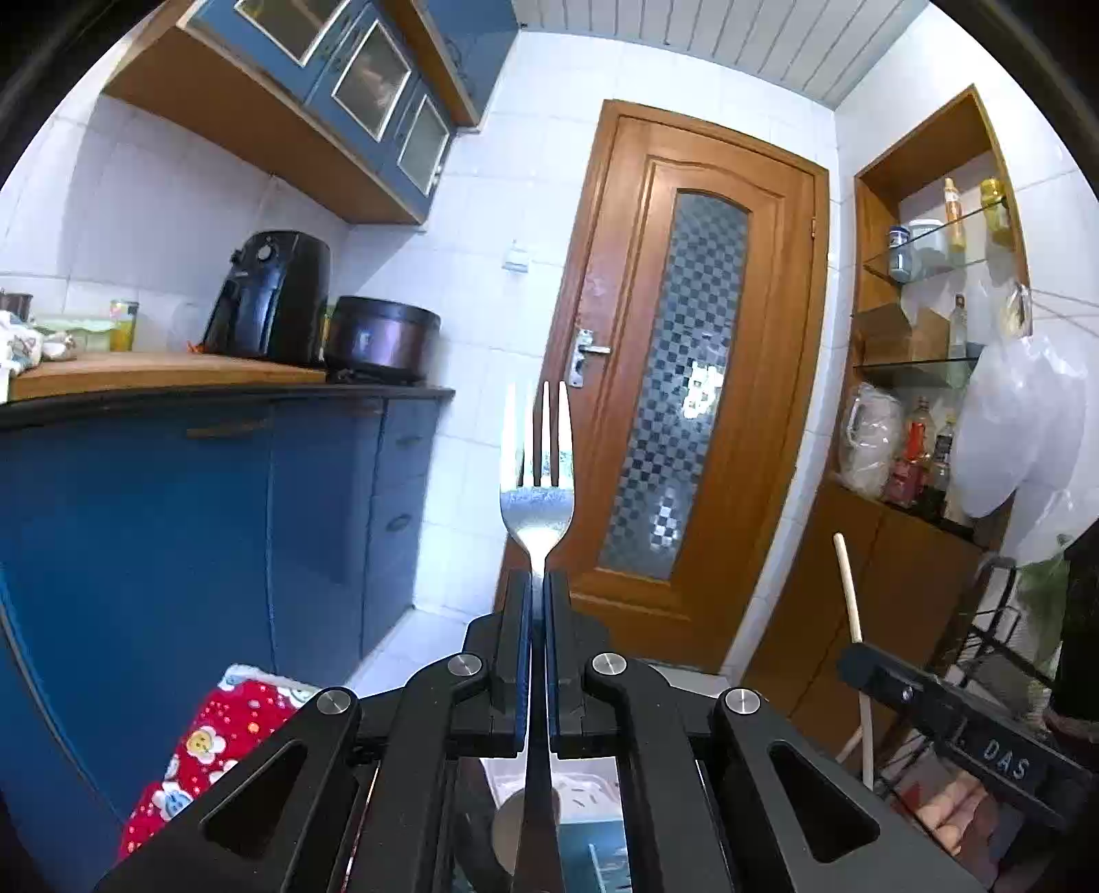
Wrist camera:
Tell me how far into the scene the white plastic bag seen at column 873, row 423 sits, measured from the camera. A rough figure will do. about 91 cm
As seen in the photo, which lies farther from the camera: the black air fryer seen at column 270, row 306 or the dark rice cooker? the dark rice cooker
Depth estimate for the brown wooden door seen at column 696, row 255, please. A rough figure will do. about 116 cm
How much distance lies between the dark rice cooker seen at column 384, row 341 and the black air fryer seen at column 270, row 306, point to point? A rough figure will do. about 37 cm
